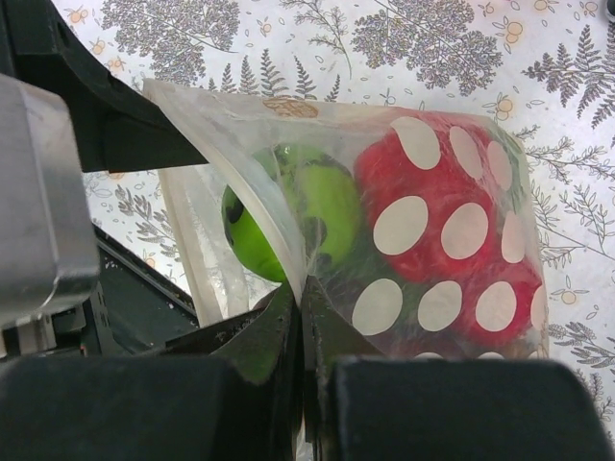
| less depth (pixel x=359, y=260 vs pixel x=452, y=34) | Pixel x=359, y=260 |
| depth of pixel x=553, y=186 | 0.305 m |
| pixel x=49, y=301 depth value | 0.069 m |
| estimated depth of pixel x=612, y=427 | 0.288 m |
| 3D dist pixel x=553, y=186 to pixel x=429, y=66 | 0.132 m |
